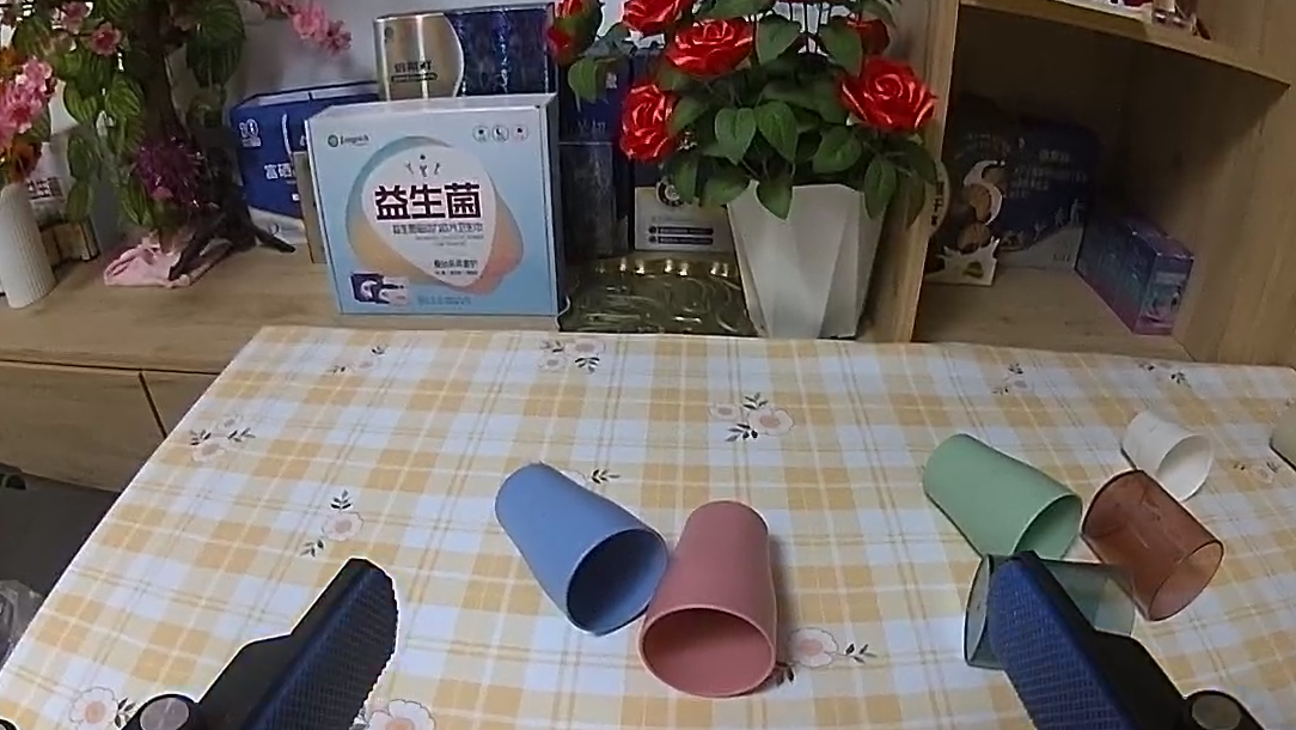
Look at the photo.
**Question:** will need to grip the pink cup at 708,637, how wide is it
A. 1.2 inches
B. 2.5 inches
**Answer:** B

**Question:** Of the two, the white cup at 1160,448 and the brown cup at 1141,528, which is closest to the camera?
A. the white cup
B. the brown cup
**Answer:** B

